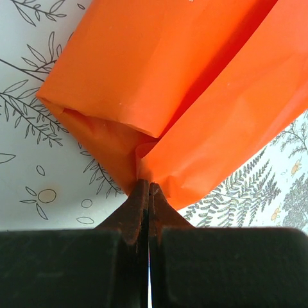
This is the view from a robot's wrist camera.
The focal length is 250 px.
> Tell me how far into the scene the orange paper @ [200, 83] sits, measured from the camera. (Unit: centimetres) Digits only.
14.5
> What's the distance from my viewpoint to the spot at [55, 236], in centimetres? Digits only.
3.3
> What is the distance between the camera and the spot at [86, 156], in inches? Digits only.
4.9
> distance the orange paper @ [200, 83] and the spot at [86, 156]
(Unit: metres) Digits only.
0.076
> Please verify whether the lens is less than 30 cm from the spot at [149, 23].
Yes
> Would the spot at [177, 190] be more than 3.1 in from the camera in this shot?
Yes
